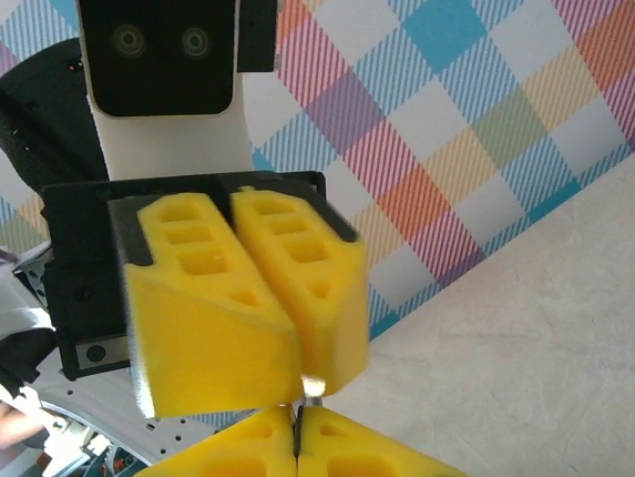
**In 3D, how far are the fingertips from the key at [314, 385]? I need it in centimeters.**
2 cm

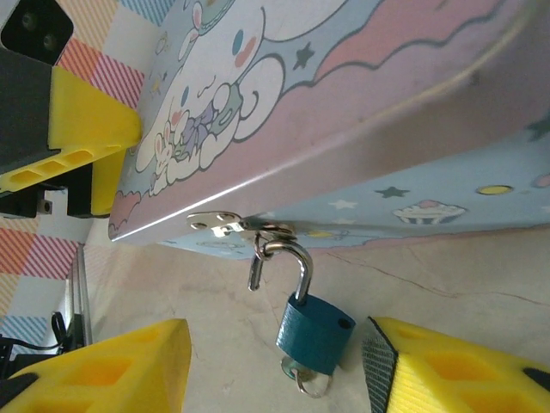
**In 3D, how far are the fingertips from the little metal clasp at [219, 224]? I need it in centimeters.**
4 cm

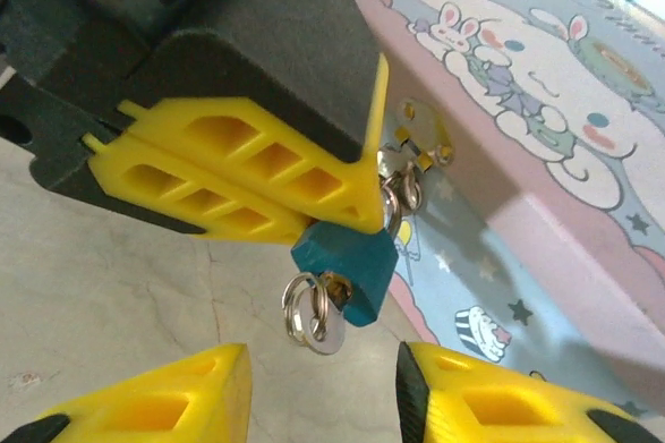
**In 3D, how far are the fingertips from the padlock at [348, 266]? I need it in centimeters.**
2 cm

